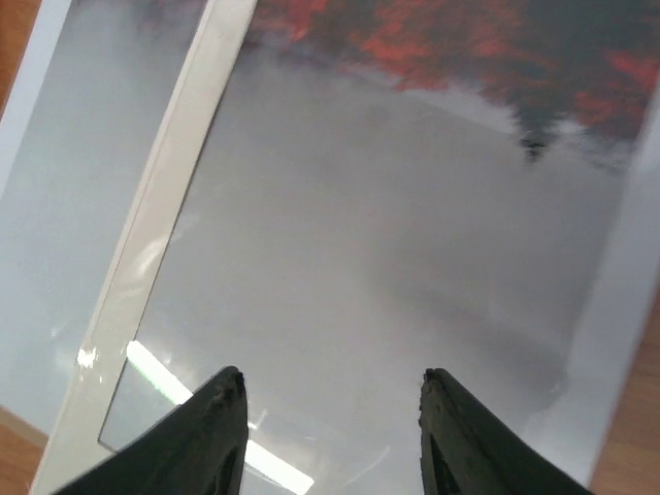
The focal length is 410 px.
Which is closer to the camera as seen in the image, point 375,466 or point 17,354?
point 375,466

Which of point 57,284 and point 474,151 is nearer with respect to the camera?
point 474,151

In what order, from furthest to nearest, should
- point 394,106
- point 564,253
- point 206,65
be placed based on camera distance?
point 206,65 > point 394,106 > point 564,253

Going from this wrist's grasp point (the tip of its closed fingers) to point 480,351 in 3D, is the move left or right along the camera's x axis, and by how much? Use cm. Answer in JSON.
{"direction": "right", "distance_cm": 5.2}

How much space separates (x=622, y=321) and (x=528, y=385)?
0.037 m

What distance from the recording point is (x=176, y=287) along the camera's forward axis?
17.8 cm

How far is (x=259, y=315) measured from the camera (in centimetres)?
16.6

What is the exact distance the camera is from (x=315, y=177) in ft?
0.543

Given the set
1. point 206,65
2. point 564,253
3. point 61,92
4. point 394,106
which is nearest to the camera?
point 564,253

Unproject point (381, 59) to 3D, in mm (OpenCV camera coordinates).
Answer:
(21, -75, 162)

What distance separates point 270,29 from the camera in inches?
6.99

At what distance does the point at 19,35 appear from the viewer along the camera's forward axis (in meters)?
0.222

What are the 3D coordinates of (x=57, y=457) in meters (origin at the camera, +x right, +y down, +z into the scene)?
(-0.128, 0.100, 0.188)

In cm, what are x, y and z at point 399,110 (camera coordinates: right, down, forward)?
(2.7, -5.3, 15.8)

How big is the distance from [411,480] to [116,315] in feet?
0.475

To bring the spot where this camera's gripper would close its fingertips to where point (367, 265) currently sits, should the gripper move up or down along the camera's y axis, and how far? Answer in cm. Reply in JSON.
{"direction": "up", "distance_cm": 2.5}

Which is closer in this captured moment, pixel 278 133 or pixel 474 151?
pixel 474 151

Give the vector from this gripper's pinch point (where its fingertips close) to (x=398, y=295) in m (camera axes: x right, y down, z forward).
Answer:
(0.024, -0.014, 0.056)

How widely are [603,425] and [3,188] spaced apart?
0.290m

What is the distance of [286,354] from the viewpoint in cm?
16.2

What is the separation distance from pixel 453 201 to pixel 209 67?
0.125 metres

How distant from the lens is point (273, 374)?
162 mm

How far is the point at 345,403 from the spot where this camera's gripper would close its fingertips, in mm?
64

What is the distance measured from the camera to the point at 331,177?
0.163 m

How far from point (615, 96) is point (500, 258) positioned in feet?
0.222

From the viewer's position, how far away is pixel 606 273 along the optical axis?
0.438ft

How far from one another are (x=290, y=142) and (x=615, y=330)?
0.137 meters
